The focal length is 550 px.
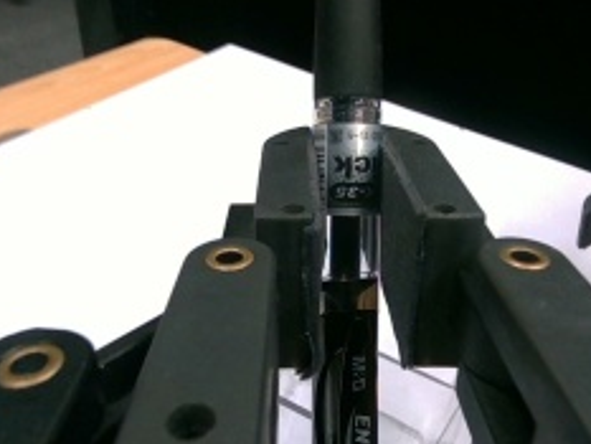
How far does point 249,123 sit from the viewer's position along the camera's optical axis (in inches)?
17.62

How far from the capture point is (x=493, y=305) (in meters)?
0.071

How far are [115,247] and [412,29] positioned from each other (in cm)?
58.8

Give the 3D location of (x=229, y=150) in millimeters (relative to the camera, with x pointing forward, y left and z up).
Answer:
(409, 49, 53)

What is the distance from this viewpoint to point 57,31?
216.2 cm

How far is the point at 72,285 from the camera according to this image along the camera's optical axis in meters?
0.284

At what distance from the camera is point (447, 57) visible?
73.7 centimetres

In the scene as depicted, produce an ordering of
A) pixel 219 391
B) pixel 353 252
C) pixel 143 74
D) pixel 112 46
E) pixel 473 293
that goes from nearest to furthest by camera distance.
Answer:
pixel 219 391, pixel 473 293, pixel 353 252, pixel 143 74, pixel 112 46

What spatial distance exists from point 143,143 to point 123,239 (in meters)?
0.108

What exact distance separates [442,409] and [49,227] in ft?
0.758

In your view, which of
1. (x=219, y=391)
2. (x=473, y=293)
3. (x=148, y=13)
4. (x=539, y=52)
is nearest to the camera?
(x=219, y=391)

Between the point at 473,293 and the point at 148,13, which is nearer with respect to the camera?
the point at 473,293

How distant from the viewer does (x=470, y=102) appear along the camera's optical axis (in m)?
0.743

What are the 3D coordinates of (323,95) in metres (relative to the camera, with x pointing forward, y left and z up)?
(0.109, -0.006, 0.025)

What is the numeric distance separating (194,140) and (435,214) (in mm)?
352

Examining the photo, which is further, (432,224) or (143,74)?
(143,74)

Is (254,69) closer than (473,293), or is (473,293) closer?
(473,293)

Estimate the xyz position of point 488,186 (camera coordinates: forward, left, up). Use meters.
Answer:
(0.421, -0.149, 0.028)

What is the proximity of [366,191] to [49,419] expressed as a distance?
6.8 centimetres

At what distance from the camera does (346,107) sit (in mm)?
106

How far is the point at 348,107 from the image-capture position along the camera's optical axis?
106 millimetres

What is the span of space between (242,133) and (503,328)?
378mm

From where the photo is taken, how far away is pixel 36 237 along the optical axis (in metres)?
0.308
